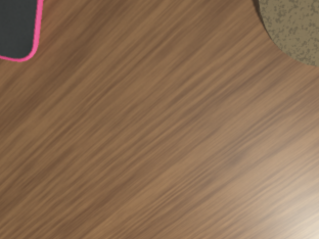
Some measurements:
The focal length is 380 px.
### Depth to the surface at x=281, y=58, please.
227 mm

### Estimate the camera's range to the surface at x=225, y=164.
256 mm

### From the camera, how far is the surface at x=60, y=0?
196 mm

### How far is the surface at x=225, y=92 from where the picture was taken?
231 mm

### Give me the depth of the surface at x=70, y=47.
207 mm

